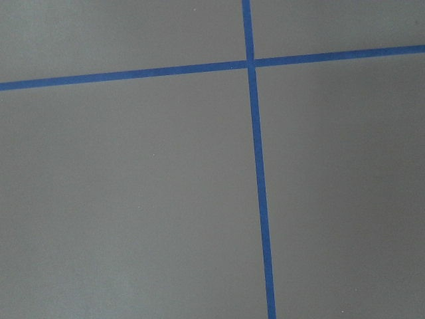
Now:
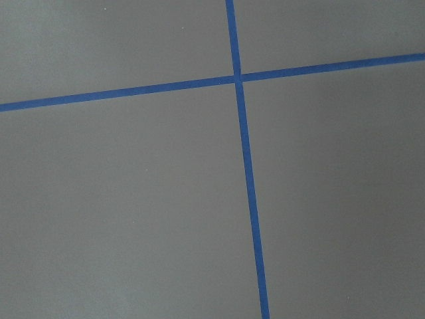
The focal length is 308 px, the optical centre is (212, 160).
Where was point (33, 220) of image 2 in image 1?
[35, 204]
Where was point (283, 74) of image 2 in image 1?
[297, 61]
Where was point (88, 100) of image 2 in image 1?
[95, 81]
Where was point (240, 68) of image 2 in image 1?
[253, 53]
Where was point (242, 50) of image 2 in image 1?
[255, 35]
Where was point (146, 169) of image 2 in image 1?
[153, 155]
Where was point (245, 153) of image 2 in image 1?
[255, 141]
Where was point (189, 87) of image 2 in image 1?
[200, 71]
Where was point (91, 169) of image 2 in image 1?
[96, 152]
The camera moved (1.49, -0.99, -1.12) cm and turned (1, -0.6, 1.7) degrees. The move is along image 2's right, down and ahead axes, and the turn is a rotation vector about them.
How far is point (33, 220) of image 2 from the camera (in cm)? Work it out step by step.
Same point in image 1: (35, 204)
Lens distortion: small
Without the rotation = (35, 204) rotated by (-1, 0.6, -1.7) degrees = (40, 214)
Disparity in x = 40 − 33 = 7 px, too small to triangulate
Estimated depth ≈ 40.3 cm
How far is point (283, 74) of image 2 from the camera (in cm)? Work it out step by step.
Same point in image 1: (297, 61)
Lens distortion: small
Without the rotation = (297, 61) rotated by (-1, 0.6, -1.7) degrees = (297, 64)
Disparity in x = 297 − 283 = 14 px
Pixels from centre = 297 − 212 = 85 px
Depth = (focal length × move right − pixels from centre × move ahead) ÷ disparity = (308 × 1.49 − 85 × (-1.12)) ÷ 14 = (458.92 − (-95.2)) ÷ 14 = 554.12 ÷ 14 = 39.6 cm
